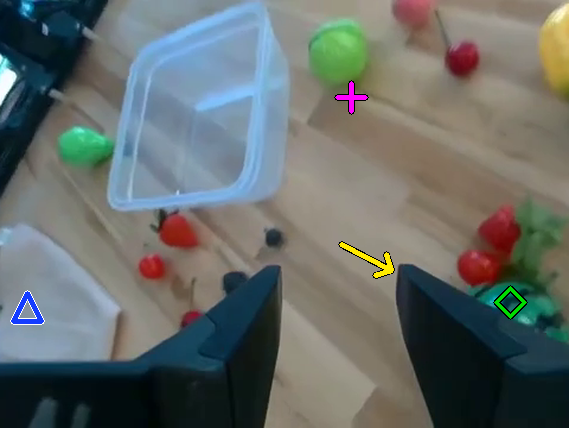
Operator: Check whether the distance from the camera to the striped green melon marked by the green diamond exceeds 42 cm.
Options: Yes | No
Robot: No
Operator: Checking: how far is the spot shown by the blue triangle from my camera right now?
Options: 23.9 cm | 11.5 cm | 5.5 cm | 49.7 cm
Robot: 49.7 cm
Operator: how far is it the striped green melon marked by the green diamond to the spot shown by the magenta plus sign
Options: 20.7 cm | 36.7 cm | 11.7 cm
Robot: 20.7 cm
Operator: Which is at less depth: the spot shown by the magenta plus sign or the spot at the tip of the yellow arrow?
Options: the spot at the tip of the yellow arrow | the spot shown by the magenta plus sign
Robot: the spot at the tip of the yellow arrow
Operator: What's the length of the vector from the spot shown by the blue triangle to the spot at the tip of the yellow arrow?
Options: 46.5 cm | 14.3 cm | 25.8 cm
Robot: 46.5 cm
